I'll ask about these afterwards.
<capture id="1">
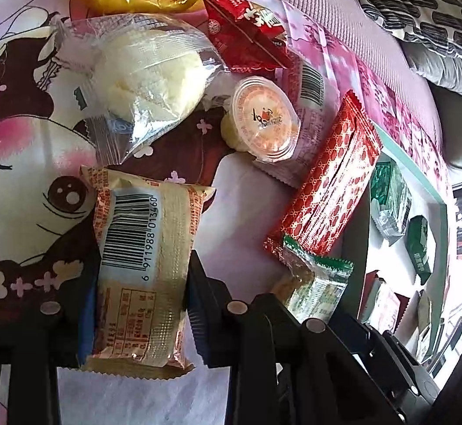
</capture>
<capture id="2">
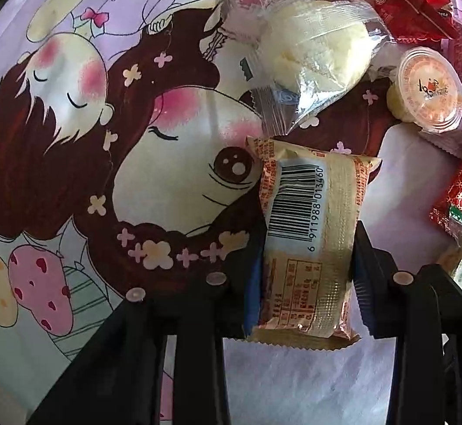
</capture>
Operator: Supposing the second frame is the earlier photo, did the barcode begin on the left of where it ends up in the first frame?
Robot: No.
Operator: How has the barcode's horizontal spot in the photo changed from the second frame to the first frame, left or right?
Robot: Left.
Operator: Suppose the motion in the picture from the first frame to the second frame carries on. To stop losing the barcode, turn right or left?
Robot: Right.
